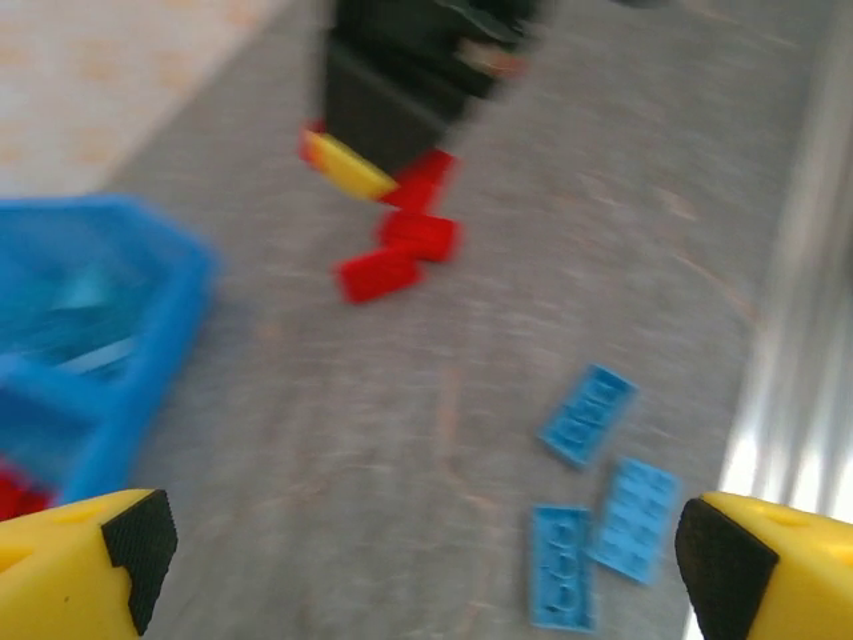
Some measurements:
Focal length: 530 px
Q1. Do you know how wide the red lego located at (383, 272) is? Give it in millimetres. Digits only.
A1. 36

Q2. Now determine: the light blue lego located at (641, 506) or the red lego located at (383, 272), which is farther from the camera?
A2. red lego

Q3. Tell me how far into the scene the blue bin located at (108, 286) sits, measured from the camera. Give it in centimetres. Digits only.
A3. 48.8

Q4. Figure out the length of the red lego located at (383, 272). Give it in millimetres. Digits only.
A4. 62

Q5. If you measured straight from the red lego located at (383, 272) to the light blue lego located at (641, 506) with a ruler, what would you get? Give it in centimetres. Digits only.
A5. 25.0

